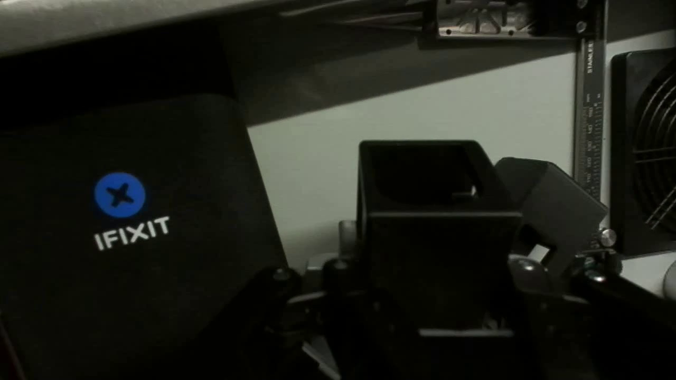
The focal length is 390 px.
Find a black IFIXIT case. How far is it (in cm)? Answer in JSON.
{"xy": [126, 210], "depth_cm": 17.6}
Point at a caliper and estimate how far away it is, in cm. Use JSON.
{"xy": [589, 121], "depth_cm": 23.8}
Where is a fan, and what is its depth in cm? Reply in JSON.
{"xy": [651, 152], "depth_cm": 24.2}
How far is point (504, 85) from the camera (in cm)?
22.8
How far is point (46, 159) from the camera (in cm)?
16.6
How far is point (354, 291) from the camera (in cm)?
10.5
